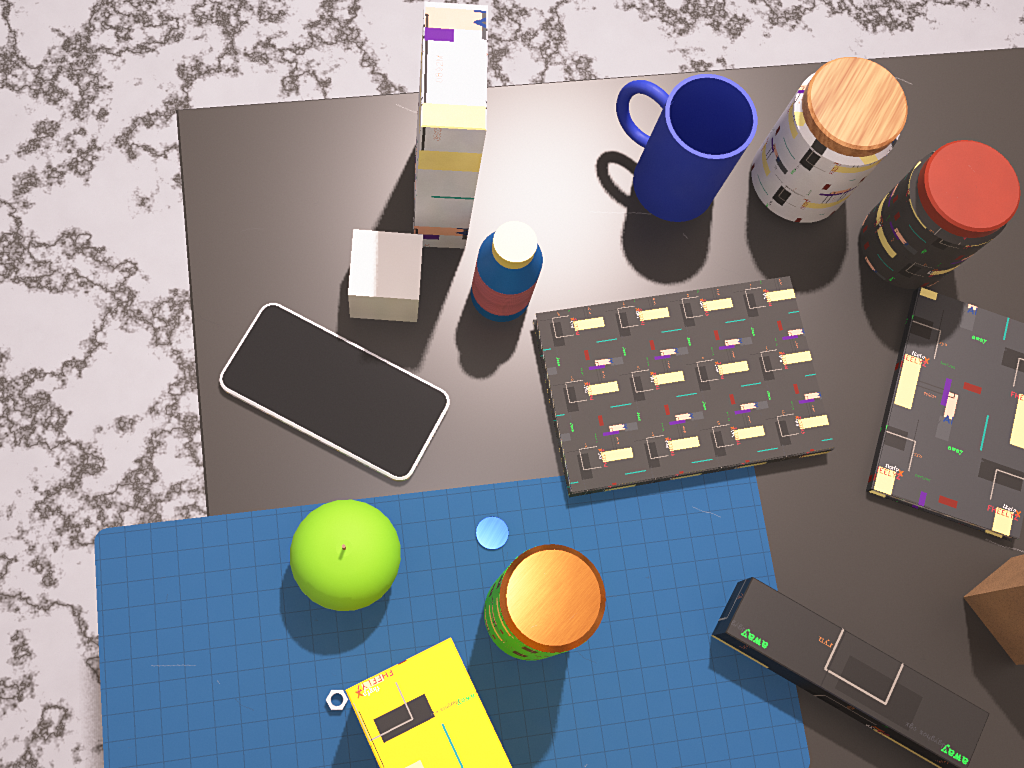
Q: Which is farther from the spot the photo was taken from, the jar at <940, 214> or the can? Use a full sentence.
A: Out of the jar at <940, 214> and the can, the one further from the camera is the jar.
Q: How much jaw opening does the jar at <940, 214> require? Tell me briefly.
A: The jar at <940, 214> is roughly 0.08 m across.
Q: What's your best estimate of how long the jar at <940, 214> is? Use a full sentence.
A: The real-world length of the jar at <940, 214> comes to approximately 0.13 m.
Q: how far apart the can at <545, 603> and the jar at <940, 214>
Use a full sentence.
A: A string stretched from the can at <545, 603> to the jar at <940, 214> would measure 0.39 m.
